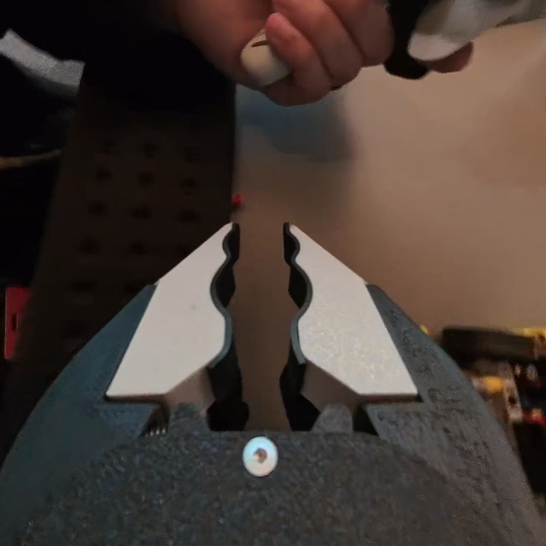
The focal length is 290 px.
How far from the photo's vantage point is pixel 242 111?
20.8 cm

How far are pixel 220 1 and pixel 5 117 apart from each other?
0.591 feet

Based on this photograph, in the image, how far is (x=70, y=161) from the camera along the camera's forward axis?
0.157 meters

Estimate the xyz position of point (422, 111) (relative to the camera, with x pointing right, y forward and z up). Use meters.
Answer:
(0.125, 0.237, 0.138)

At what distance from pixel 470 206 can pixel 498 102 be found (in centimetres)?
11.6

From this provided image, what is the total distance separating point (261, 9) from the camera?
148 mm

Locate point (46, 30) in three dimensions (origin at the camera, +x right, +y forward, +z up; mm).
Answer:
(-133, 157, 143)

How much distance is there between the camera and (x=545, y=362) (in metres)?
0.168

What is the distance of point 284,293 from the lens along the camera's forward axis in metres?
0.184

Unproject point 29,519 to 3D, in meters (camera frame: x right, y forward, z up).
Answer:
(-0.038, 0.046, -0.038)

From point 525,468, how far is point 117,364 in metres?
0.197

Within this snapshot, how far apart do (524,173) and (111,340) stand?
12.45 inches

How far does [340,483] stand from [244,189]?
0.175 m

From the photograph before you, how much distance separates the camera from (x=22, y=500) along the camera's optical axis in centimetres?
4.9

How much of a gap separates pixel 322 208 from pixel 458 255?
0.344ft

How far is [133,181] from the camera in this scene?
161 millimetres

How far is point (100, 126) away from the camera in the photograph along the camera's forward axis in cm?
16.5

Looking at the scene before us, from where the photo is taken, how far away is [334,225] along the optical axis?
20.0cm
